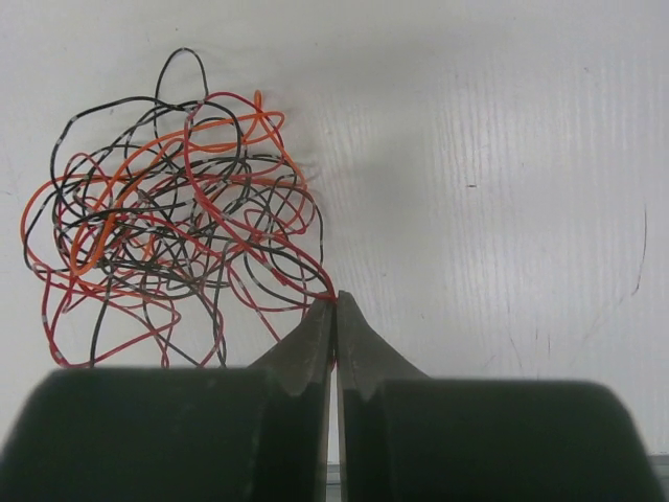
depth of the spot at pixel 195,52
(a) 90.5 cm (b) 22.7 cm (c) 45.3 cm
b
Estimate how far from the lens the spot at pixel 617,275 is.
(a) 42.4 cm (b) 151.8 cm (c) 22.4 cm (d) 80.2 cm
c
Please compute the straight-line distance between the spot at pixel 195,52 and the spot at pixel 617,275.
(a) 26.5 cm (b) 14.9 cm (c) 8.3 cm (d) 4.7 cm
a
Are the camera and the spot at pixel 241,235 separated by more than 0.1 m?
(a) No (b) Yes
b
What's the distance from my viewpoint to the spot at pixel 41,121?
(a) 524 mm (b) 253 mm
b
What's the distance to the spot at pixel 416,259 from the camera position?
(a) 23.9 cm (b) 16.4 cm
a
